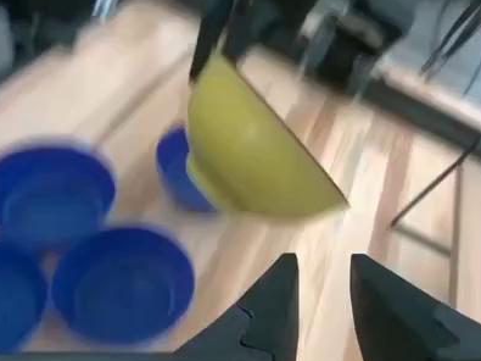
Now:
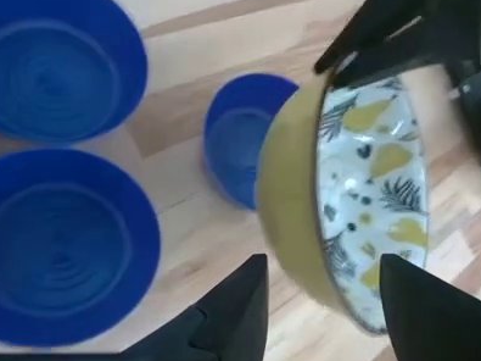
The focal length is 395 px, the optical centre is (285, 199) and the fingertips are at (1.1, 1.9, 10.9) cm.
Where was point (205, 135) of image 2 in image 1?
[166, 182]
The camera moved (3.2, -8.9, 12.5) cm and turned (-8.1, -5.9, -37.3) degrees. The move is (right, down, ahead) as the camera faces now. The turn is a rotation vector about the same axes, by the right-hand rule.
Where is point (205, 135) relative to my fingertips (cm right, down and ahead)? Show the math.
In image 1: (166, 182)
Lens distortion: small
Without the rotation = (166, 182) rotated by (8.1, 5.9, 37.3) degrees = (256, 73)
Parallax in y = 73 − 135 = -62 px
Pixels from centre = 73 − 199 = -126 px
Depth = (focal length × move down − pixels from centre × move ahead) ÷ parallax = (395 × (-8.9) − (-126) × 12.5) ÷ (-62) = (-3515.5 − (-1575)) ÷ (-62) = -1940.5 ÷ (-62) = 31.3 cm
Right of the camera = (x − centre x) × depth ÷ focal length = (205 − 285) × 31.3 ÷ 395 = -6.3 cm
Down from the camera = (y − centre y) × depth ÷ focal length = (135 − 199) × 31.3 ÷ 395 = -5.1 cm
Offset = (right, down, depth) − fingertips = (-6.3, -5.1, 31.3) − (1.1, 1.9, 10.9) = (-7.4, -7.0, 20.4) cm
Between the fingers? no
